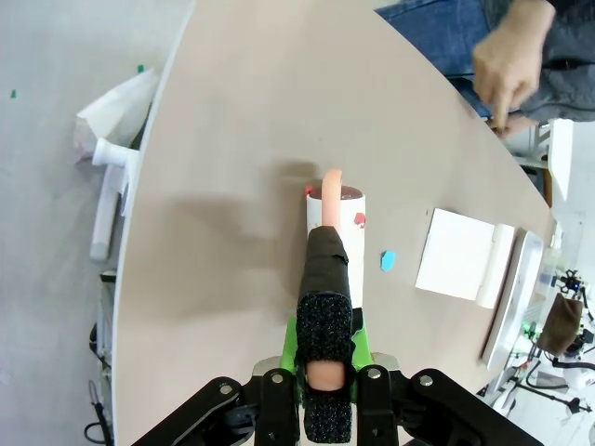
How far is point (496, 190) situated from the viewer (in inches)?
20.94

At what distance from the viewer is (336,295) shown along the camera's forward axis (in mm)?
117

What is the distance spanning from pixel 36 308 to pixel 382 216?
3.518 feet

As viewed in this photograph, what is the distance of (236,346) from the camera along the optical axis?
25.5 centimetres

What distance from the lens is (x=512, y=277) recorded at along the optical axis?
656 mm

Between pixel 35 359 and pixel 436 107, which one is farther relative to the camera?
pixel 35 359

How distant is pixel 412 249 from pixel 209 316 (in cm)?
24.9

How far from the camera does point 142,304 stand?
20.3 cm

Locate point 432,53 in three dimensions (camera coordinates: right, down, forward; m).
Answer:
(0.282, -0.365, 0.602)

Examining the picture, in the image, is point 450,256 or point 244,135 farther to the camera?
point 450,256

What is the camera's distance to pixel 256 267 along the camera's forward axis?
25.2cm

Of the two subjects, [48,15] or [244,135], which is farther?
[48,15]

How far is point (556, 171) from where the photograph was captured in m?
0.953

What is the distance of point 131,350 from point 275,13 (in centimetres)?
26.3

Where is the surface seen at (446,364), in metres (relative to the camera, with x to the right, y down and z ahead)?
(0.276, 0.254, 0.550)

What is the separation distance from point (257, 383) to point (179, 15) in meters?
1.207

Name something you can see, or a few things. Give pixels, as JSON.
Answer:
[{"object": "lint roller", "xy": [335, 209]}]

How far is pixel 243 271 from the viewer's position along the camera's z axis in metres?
0.246
